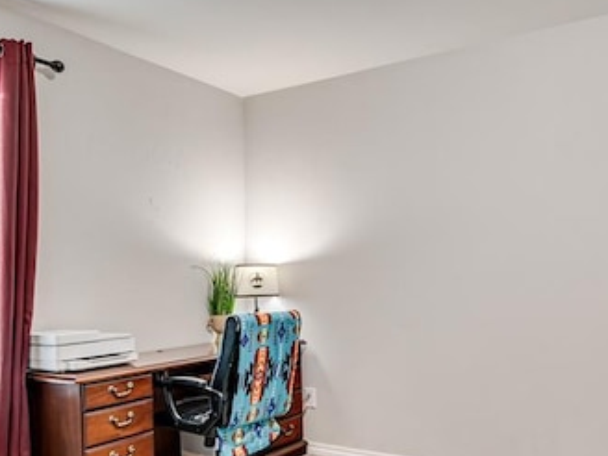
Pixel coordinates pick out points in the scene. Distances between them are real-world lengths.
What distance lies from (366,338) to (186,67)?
200 centimetres

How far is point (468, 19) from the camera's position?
316 centimetres

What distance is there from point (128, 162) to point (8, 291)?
1098 millimetres

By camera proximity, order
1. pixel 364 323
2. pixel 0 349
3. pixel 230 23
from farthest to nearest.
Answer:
pixel 364 323, pixel 230 23, pixel 0 349

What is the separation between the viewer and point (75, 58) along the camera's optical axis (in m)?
3.35

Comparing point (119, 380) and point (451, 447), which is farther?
point (451, 447)

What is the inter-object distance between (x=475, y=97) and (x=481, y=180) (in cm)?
47

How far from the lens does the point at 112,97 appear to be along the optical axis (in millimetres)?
3526

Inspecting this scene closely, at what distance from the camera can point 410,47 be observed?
11.6 feet

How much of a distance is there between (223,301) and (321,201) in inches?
36.2

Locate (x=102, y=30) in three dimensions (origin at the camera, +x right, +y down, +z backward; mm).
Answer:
(-1032, -1008, -3323)

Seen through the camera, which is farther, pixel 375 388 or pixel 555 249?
pixel 375 388

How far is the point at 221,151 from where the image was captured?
426 cm

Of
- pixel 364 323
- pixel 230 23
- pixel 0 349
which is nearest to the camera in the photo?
pixel 0 349

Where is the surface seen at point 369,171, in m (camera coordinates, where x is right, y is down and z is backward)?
(0.42, -0.34, -3.85)

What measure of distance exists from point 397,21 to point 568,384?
2050 mm

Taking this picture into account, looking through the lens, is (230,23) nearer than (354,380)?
Yes

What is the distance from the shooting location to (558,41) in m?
3.22

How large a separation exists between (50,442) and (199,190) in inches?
72.7

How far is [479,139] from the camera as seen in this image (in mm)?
3450

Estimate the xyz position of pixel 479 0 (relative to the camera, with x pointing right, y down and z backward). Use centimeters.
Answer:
(83, -106, -295)

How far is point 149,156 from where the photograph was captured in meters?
3.72

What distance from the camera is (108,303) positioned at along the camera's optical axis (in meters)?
3.39
